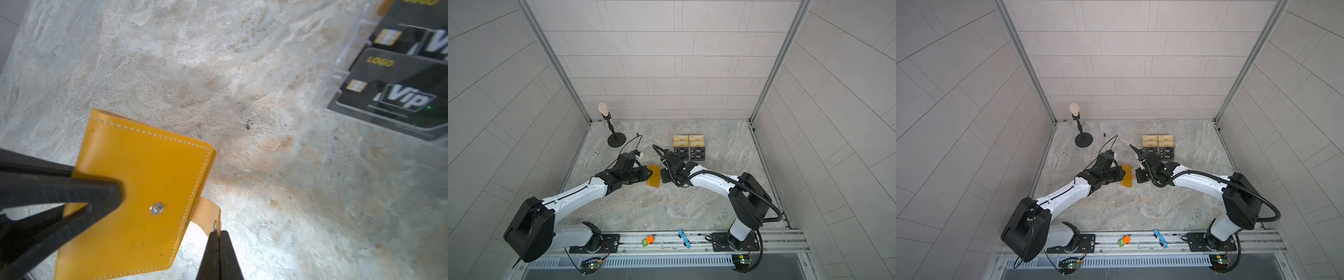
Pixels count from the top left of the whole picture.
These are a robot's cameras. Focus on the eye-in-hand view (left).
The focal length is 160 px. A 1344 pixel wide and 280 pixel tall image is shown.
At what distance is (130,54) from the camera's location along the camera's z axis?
248 mm

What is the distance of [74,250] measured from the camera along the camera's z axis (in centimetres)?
9.4

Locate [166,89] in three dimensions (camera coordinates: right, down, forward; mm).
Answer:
(-71, -77, 223)

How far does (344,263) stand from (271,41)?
0.762 feet

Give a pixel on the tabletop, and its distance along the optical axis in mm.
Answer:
[217, 60], 206 mm

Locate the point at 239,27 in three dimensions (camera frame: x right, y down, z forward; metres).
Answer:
(0.030, -0.146, 0.203)

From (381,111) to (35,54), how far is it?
558mm

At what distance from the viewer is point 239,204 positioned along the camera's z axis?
17.9cm

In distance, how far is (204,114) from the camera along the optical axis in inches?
7.99

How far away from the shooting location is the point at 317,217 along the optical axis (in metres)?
0.158

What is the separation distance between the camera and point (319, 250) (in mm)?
155

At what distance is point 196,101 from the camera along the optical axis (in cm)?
20.8

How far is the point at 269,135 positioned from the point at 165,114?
140mm

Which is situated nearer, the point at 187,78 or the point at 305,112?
the point at 305,112

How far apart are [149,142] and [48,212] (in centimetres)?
7.6

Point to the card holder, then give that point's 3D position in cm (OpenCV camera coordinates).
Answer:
(135, 174), at (-5.0, 1.5, 9.6)

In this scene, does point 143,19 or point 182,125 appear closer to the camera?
point 182,125

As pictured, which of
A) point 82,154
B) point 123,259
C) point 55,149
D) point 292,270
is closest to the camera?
point 82,154

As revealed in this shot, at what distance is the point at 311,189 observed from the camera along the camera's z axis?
16.2 cm
